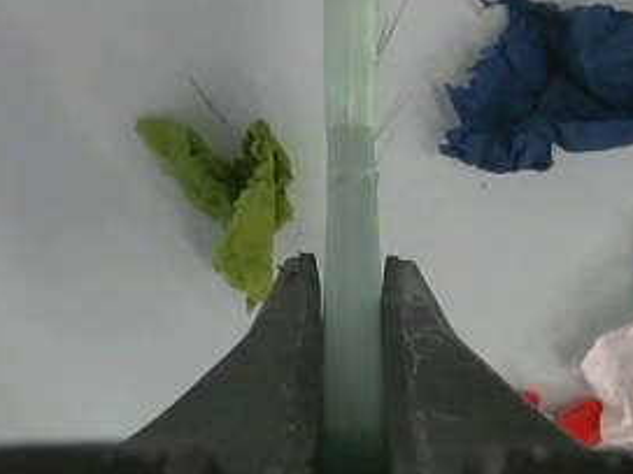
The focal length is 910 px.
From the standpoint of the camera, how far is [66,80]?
1.327ft

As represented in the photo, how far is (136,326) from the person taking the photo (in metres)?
0.421

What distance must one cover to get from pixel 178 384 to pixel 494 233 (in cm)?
15.9

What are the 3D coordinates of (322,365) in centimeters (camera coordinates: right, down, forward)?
(0.1, 1.3, 9.7)

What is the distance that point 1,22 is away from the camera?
40.5 centimetres

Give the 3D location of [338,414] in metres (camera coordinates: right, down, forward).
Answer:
(0.002, 0.018, 0.093)

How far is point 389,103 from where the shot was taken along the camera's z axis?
377 mm

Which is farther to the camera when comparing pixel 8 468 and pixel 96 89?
pixel 96 89

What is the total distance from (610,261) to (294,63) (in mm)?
156

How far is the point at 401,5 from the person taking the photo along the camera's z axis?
0.367m

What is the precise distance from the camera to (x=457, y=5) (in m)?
0.363

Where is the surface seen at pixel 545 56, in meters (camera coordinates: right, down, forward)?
(0.091, -0.072, 0.351)

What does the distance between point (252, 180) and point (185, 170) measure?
0.137ft

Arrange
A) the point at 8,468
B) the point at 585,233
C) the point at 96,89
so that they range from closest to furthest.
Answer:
the point at 8,468
the point at 585,233
the point at 96,89

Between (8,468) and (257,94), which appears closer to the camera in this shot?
(8,468)

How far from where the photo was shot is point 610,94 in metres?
0.337

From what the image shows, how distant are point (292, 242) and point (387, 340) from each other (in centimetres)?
29.6

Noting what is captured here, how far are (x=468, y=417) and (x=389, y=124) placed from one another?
0.305 meters

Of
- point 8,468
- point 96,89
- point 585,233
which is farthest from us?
point 96,89

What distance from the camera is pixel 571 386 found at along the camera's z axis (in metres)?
0.385

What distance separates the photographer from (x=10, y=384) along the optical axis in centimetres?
44.1

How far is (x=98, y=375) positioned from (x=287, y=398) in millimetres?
359

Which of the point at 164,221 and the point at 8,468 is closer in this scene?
the point at 8,468
